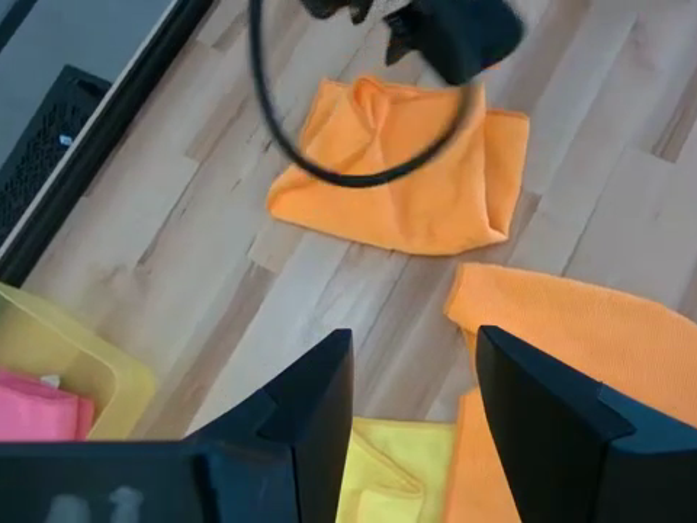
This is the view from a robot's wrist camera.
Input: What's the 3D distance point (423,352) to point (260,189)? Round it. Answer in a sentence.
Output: I'd say 0.22 meters.
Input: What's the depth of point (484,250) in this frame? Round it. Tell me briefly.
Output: Approximately 0.41 meters.
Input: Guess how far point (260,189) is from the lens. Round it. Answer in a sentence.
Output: The depth is 0.46 meters.
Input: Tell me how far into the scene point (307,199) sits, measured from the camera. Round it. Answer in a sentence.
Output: I'd estimate 0.44 meters.
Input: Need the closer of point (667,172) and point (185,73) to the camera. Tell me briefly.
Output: Point (667,172), it seems.
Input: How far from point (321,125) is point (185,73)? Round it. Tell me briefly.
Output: About 0.17 meters.
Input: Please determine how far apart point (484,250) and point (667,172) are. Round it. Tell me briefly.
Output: ~0.18 meters
